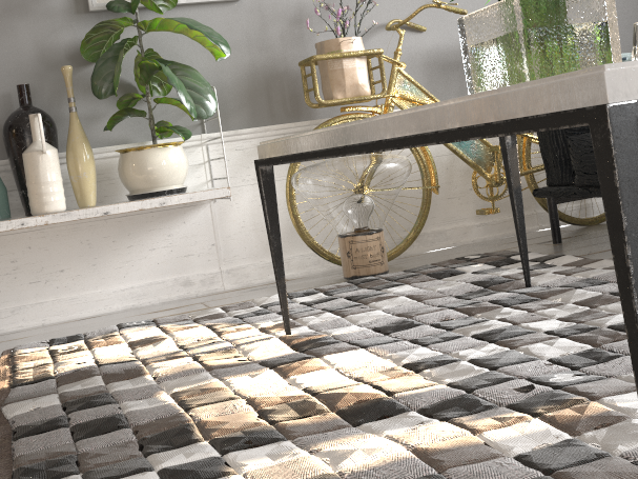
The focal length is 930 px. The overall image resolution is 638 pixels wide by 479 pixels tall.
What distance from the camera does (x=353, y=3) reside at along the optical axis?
12.2ft

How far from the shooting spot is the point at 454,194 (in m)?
3.89

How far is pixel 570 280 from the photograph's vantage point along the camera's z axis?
8.27ft

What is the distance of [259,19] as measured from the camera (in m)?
3.59

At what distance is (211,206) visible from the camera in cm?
356

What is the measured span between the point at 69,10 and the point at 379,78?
4.04 feet

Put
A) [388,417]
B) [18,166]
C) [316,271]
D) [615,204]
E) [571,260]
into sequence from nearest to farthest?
[615,204], [388,417], [571,260], [18,166], [316,271]

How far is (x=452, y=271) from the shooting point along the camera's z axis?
3006 mm

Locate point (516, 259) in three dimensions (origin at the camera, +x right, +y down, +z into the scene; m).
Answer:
(0.66, 0.07, 3.09)

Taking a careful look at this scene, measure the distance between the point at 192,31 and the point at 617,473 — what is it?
241 cm

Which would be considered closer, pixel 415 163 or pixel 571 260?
pixel 571 260

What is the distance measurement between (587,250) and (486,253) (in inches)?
14.0

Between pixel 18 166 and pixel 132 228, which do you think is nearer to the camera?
pixel 18 166

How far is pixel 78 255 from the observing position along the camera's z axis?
342 centimetres

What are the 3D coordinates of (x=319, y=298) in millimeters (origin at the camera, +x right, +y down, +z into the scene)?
(1, 182, 2930)

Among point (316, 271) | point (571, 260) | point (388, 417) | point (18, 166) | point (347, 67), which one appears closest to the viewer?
point (388, 417)

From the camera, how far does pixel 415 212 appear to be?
12.6 feet

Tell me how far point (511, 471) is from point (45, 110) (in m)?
2.60

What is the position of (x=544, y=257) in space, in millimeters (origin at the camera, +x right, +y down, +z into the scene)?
(735, 58, 3005)

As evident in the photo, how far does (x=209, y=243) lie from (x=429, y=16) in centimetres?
131

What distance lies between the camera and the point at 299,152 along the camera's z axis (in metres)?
1.99

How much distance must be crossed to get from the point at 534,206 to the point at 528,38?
8.22ft

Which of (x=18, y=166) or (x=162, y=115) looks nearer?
(x=18, y=166)
